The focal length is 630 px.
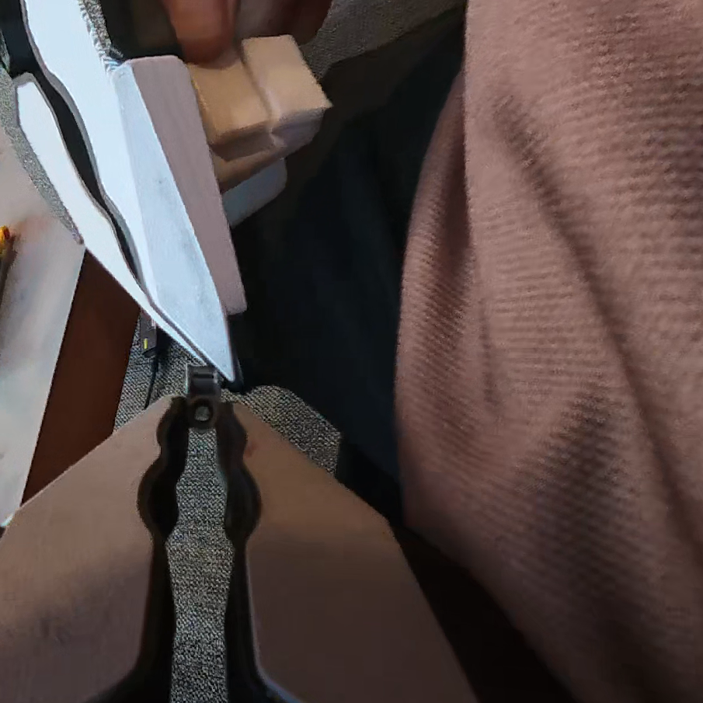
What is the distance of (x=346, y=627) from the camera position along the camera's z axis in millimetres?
76

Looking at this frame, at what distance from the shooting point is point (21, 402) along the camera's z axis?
205 mm

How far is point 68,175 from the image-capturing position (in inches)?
6.24

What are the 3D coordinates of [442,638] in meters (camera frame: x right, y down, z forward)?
(0.011, 0.036, 0.077)

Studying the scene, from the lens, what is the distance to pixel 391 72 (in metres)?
0.308

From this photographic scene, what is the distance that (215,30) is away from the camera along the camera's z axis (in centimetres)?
14.5

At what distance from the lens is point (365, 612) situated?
79 millimetres

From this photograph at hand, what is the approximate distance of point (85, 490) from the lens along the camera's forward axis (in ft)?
0.304

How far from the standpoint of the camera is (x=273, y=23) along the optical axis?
17.8 centimetres

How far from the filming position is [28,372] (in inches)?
8.34
